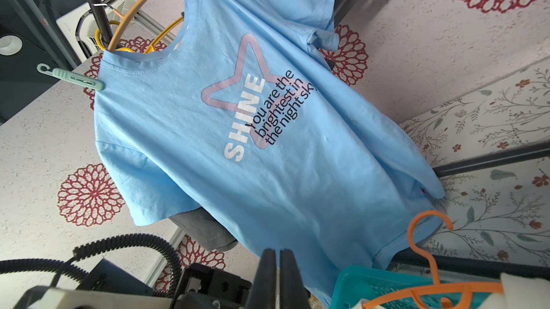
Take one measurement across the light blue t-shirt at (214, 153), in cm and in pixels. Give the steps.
Actual span ≈ 40.8 cm
Endpoints: (123, 197), (351, 89)
Span in pixels = √((351 − 123)² + (197 − 89)²) = 252 px
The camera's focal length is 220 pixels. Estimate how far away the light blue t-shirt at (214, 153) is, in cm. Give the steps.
Distance = focal length × actual span / span in pixels = 220 × 40.8 / 252 = 35.6 cm
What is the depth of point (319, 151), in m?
0.401
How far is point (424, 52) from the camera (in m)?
0.499
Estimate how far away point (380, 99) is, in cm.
64.1
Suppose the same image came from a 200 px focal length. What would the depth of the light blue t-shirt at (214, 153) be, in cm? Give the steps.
Distance = focal length × actual span / span in pixels = 200 × 40.8 / 252 = 32.4 cm
